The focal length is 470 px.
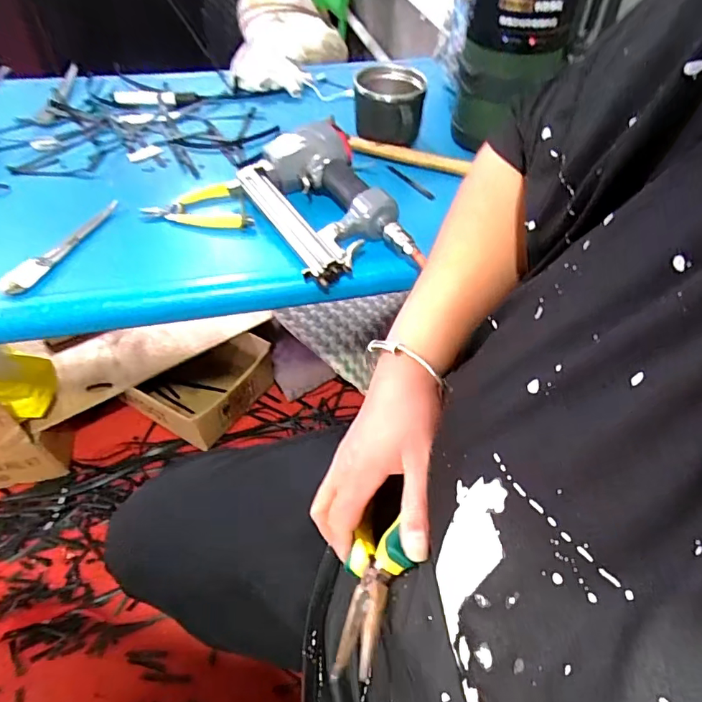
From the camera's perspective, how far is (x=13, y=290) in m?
0.53

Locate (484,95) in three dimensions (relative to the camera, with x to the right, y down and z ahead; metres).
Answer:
(0.196, -0.362, 0.712)

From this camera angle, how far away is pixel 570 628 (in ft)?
0.54

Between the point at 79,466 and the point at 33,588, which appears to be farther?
the point at 79,466

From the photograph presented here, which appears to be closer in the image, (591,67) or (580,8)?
(591,67)

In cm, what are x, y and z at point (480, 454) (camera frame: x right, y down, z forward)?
(6.0, 4.8, 20.9)

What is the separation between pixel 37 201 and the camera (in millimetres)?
667

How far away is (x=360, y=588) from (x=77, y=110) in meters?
0.85

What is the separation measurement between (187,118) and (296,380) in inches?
20.25

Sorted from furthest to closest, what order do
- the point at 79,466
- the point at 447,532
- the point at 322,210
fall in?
1. the point at 79,466
2. the point at 322,210
3. the point at 447,532

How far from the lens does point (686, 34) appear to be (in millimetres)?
201

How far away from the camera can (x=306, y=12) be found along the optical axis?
6.310 feet

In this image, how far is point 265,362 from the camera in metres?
1.00

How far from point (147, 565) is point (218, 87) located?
2.704 ft

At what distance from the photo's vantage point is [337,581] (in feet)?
1.16

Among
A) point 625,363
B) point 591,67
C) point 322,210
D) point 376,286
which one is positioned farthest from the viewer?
point 322,210

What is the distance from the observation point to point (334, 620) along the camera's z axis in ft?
1.11

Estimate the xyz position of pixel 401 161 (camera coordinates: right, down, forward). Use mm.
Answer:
(80, -280, 744)

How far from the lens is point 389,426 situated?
1.008 feet

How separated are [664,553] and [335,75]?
998 millimetres

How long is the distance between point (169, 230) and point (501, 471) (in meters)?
0.55

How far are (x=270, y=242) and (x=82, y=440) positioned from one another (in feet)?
2.22

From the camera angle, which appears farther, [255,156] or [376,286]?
[255,156]
